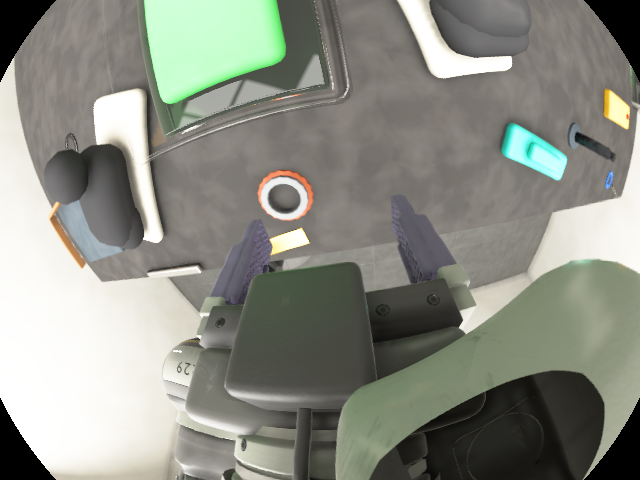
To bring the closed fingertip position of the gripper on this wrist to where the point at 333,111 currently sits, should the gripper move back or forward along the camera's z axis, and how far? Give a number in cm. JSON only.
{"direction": "forward", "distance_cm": 5.3}

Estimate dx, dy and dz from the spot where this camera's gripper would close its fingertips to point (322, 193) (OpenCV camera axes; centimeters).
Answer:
(-0.2, -4.8, 11.8)

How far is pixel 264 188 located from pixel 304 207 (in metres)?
0.057

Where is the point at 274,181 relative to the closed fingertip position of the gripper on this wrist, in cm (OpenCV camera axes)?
(-6.1, -5.9, 9.5)

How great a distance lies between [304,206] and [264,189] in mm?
56

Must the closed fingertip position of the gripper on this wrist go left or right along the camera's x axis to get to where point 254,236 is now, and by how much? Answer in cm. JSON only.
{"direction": "left", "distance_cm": 5.0}

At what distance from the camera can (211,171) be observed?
0.256 meters

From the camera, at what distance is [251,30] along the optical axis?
10.4 cm

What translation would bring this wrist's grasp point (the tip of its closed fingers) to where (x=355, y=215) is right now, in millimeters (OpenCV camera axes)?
(44, -21, 138)

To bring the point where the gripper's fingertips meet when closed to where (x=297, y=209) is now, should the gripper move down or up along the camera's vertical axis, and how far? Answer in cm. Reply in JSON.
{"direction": "up", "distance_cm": 2.7}

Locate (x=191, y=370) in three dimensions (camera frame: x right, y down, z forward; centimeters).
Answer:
(-23.5, 23.8, 29.3)

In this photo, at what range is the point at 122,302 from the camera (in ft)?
3.452

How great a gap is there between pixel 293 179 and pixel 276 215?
2.25 inches

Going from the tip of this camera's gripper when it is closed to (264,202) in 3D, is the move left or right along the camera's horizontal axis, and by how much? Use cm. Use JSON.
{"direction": "left", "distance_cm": 7.8}

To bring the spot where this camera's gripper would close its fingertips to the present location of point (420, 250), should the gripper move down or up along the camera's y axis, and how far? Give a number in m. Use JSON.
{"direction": "down", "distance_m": 0.018}

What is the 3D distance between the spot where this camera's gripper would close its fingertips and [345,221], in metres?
0.148

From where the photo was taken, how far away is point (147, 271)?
1.293 feet

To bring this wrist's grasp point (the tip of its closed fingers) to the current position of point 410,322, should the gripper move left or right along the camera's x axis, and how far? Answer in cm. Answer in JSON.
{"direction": "right", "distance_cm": 2.2}

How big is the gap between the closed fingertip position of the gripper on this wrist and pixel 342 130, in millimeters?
133

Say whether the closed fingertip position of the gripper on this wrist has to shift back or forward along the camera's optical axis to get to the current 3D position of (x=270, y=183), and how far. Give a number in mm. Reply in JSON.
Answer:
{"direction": "forward", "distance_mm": 97}
